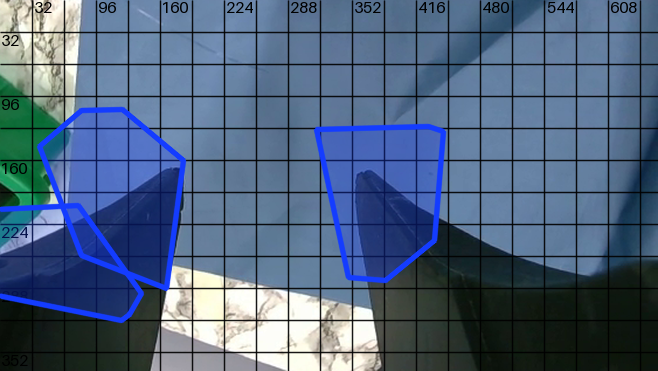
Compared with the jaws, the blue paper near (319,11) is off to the right.
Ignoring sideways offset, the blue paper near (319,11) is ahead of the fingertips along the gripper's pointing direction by 0.106 metres.
